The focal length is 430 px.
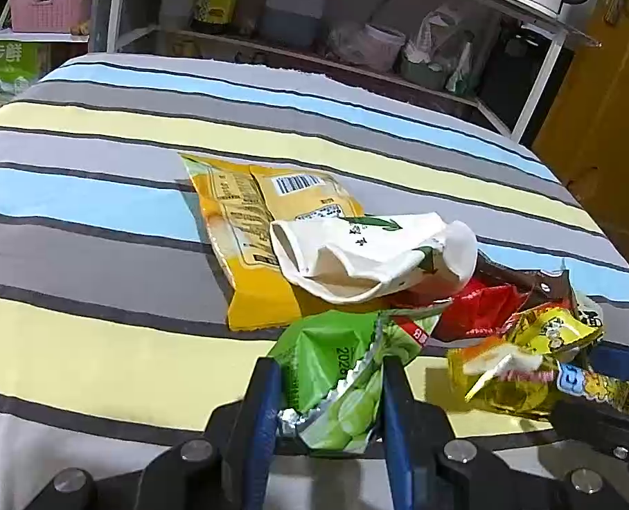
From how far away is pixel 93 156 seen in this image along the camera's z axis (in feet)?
0.814

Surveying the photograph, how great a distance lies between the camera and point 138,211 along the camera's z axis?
0.218 m

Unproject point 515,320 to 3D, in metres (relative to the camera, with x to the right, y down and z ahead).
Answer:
(0.105, 0.034, 0.205)

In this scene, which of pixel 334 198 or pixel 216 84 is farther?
pixel 216 84

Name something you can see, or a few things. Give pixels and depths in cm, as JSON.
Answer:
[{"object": "green packet", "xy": [332, 372], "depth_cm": 10.5}, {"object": "striped cloth", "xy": [7, 213], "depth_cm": 18.8}, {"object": "yellow bag", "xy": [256, 227], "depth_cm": 20.9}]

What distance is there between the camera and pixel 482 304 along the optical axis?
8.05 inches

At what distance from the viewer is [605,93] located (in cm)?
92.4

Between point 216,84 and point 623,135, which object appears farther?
point 623,135

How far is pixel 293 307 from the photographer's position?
0.183m

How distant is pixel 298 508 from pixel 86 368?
0.302 feet

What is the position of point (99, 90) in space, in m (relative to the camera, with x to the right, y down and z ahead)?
(-0.191, -0.145, 0.324)

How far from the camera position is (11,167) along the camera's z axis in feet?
0.716

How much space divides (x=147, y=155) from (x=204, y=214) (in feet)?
0.310

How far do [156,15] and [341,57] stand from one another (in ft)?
1.772

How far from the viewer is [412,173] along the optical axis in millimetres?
339

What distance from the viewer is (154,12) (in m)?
0.984

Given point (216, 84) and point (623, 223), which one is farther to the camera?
point (623, 223)

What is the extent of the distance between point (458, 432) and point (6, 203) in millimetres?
259
